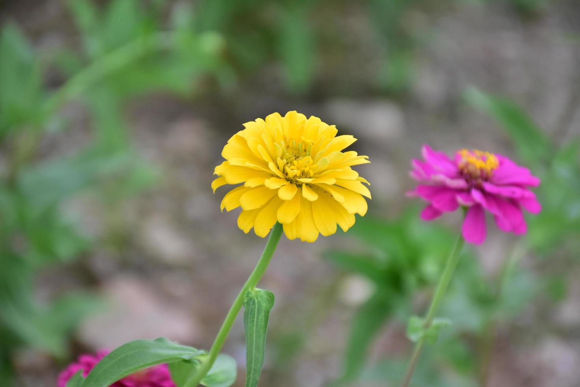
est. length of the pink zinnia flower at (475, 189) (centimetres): 6
